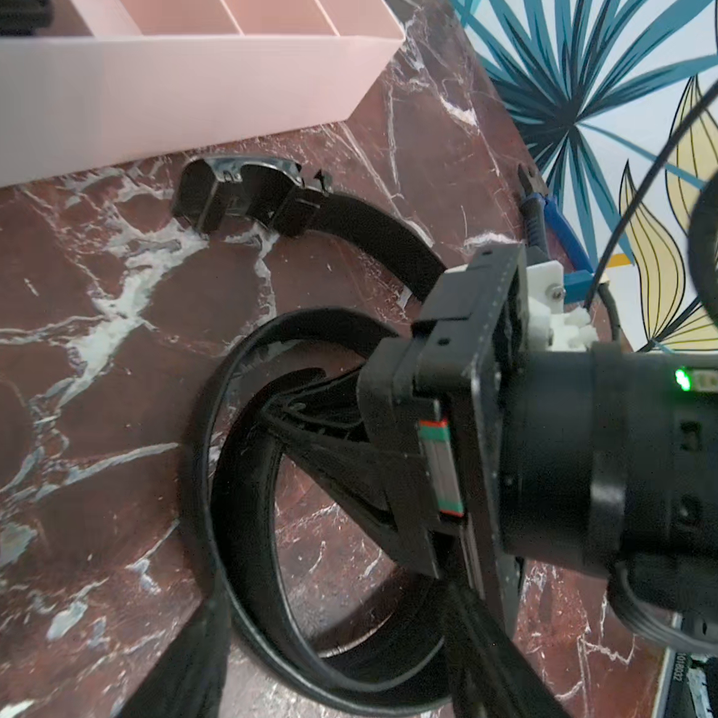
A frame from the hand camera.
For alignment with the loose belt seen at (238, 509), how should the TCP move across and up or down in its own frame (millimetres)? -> left by 42 mm, down by 42 mm
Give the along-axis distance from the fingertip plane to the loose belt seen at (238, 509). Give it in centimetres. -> about 7 cm
